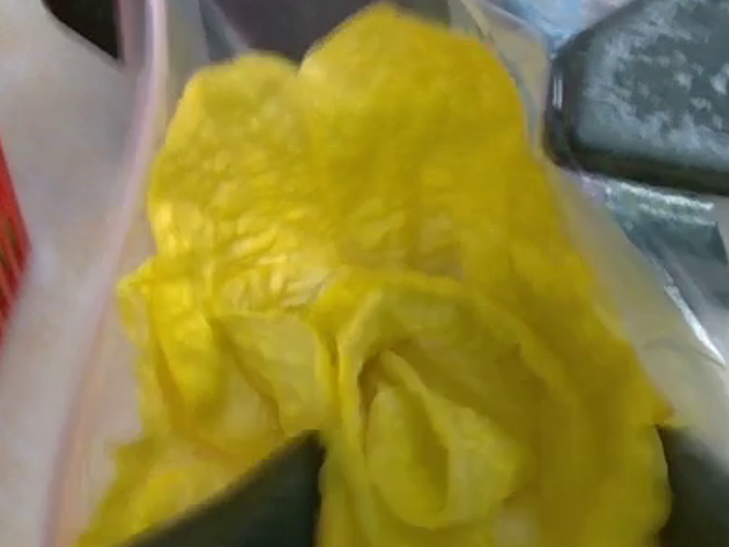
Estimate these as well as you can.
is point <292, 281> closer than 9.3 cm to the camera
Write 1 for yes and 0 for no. 0
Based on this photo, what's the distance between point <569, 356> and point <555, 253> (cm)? 1.7 cm
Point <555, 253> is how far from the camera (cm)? 13.0 cm
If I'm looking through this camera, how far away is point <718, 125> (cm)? 7.9 cm
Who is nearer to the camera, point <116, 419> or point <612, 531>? point <612, 531>
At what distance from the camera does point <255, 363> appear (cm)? 13.5 cm
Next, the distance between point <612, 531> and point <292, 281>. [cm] 6.6 cm
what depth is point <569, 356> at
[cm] 12.5 cm
